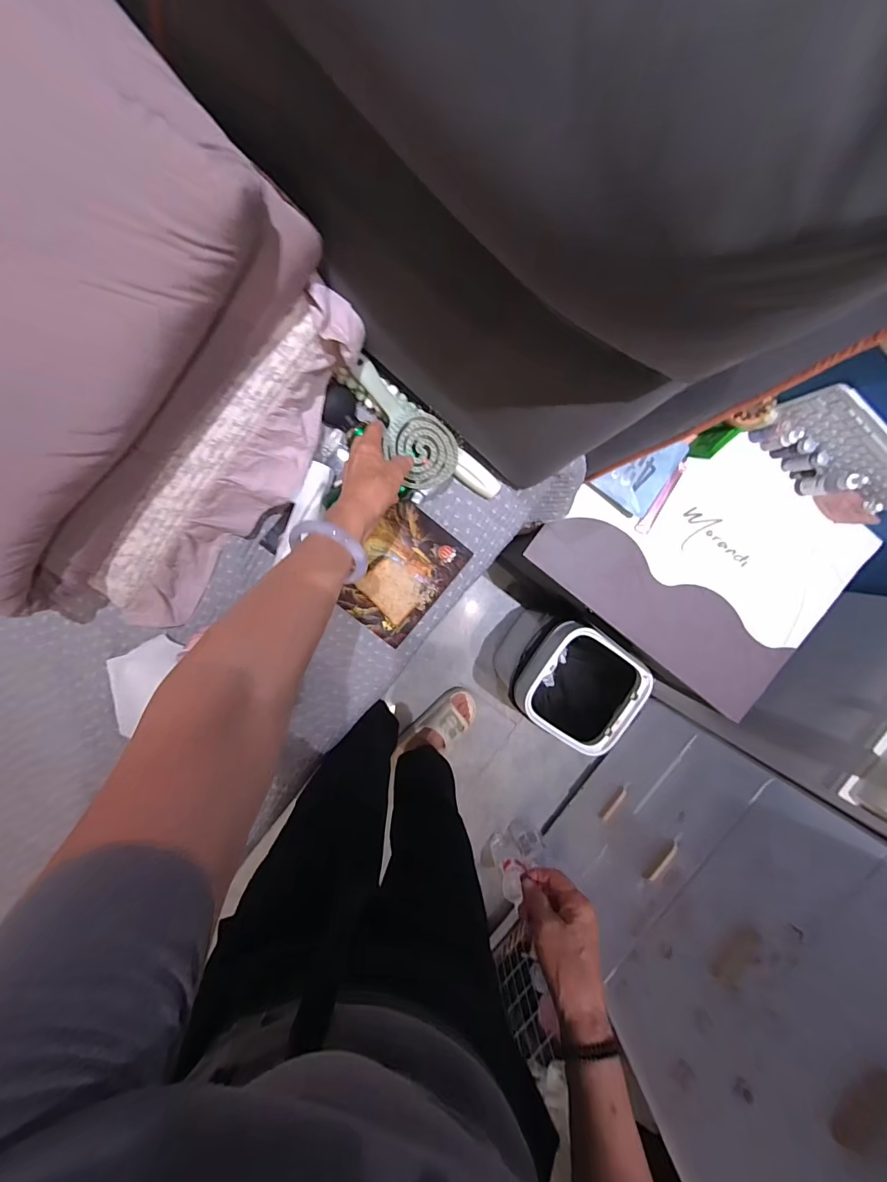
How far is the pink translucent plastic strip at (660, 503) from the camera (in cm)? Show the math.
Opposite edges: (683, 462), (639, 533)
Actual span ≈ 13.5 cm
Span in pixels = sqrt((683 - 639)^2 + (533 - 462)^2) = 84 px
Focal length ≈ 430 px
Depth = focal length * actual span / span in pixels = 430 * 13.5 / 84 = 69.1 cm
